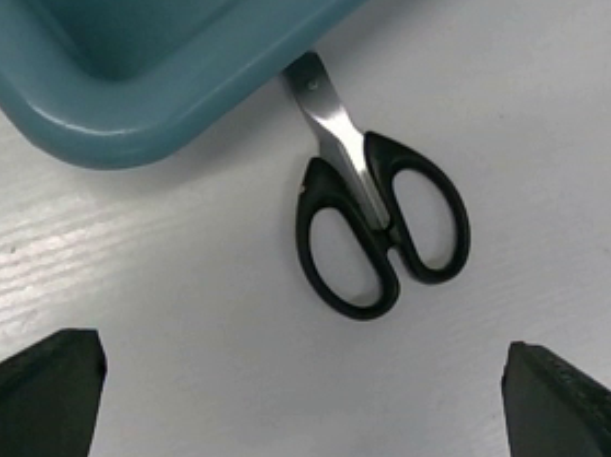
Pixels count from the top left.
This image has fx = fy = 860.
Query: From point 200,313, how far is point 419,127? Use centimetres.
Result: about 10.6 cm
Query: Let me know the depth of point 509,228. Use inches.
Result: about 12.9 in
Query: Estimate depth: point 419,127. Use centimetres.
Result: about 32.3 cm
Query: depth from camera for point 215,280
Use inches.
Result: about 12.0 in
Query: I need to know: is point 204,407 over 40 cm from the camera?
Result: no
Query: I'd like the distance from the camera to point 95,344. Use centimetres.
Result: about 14.5 cm
